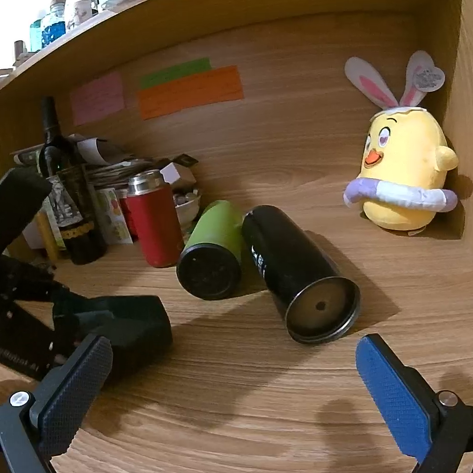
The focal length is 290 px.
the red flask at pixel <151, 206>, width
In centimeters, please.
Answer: 5.9
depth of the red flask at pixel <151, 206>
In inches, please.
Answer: 14.0
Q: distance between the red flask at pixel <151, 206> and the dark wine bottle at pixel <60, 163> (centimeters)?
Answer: 19.7
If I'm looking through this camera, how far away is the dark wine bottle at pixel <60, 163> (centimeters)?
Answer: 39.0
